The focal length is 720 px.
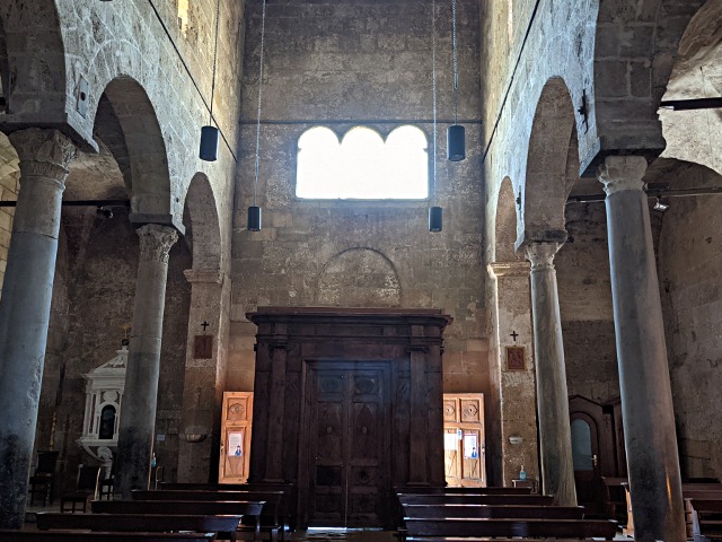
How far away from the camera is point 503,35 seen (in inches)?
517

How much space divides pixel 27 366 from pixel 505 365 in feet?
29.7

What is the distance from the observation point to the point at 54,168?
7255mm

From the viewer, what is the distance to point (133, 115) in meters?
10.3

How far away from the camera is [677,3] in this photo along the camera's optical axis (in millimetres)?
6715

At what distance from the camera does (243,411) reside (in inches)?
575

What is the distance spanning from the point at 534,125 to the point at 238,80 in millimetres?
8343

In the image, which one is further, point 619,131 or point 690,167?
point 690,167

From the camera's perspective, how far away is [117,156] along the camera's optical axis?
1121 centimetres

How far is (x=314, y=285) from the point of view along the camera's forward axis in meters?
15.6

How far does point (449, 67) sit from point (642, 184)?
409 inches

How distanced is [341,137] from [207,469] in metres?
7.77

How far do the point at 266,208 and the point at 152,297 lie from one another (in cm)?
575

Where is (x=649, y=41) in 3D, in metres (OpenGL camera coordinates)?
(2.75, 2.19, -6.86)

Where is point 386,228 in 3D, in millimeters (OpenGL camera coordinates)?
(561, 934, -15895)

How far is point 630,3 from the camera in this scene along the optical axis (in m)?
6.72

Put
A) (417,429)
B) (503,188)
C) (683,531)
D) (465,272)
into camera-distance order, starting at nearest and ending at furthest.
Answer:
(683,531) → (417,429) → (503,188) → (465,272)

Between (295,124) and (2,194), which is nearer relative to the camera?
(2,194)

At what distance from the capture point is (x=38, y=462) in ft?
46.9

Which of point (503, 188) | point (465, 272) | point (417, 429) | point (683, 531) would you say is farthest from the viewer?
point (465, 272)

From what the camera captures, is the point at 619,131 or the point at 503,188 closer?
the point at 619,131

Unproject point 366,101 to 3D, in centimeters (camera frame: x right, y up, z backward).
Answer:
(12, 390, -1653)

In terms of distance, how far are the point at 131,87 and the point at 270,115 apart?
689cm
